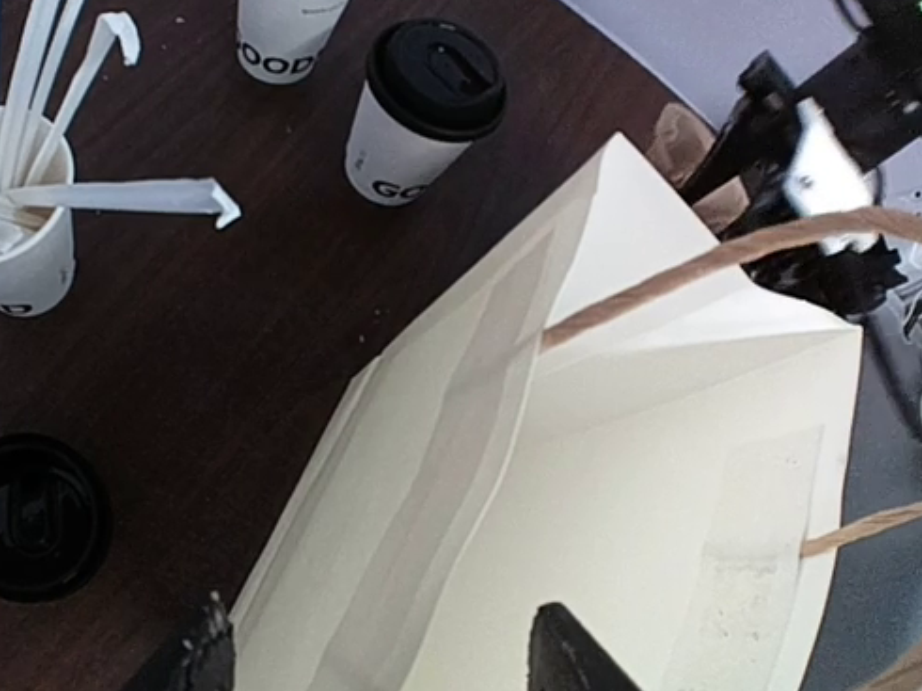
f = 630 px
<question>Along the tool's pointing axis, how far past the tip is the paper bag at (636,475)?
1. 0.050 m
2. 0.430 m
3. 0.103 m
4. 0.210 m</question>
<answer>3.</answer>
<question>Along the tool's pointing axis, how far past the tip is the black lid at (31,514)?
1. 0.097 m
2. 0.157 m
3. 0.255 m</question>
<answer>2.</answer>
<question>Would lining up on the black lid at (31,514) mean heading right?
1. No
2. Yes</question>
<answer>1.</answer>
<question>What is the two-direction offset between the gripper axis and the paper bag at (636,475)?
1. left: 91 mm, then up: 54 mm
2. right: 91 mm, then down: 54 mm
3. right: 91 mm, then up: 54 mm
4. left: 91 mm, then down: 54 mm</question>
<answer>2.</answer>
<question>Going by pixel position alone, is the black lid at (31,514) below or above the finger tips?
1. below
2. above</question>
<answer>2.</answer>
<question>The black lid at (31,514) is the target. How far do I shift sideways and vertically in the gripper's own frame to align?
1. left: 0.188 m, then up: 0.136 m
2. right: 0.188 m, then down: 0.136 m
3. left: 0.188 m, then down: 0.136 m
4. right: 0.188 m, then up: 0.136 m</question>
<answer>3.</answer>
